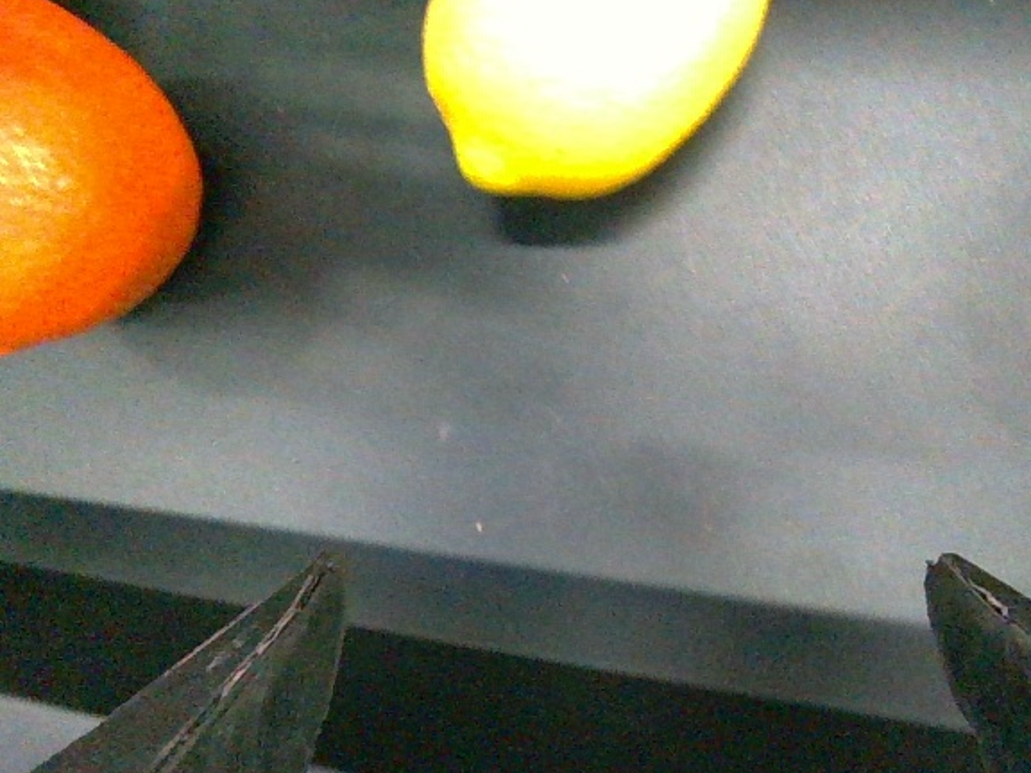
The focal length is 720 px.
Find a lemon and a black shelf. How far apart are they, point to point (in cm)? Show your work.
Lemon: at (593, 72), depth ≈ 14.2 cm
Black shelf: at (752, 412), depth ≈ 19.6 cm
Offset in the image plane ≈ 8.1 cm
Depth offset = 19.6 − 14.2 = 5.4 cm
Total distance = √(offset in the image plane² + depth offset²) = √(8.1² + 5.4²) = 9.7 cm
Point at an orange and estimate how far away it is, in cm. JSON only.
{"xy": [79, 161], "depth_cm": 15.8}
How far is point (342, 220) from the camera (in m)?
0.216
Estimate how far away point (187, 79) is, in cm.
22.1
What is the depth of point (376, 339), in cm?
21.6
